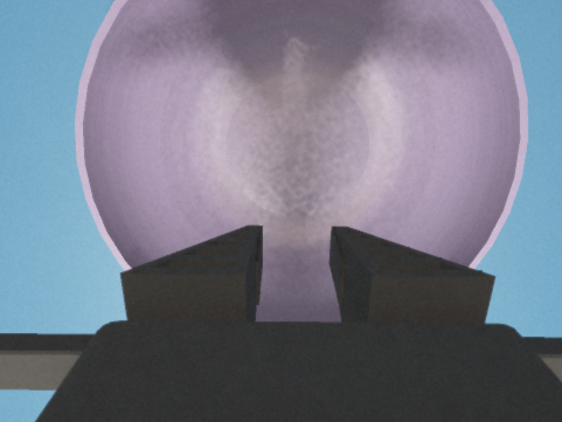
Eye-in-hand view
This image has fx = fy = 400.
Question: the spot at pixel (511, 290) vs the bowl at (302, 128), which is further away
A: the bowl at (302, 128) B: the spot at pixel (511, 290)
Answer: B

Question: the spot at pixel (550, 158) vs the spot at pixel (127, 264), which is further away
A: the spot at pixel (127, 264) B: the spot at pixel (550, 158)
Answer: B

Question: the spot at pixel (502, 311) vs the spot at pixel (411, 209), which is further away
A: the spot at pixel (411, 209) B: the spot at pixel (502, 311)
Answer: B

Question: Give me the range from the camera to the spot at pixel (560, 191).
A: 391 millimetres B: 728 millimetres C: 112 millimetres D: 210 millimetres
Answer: D

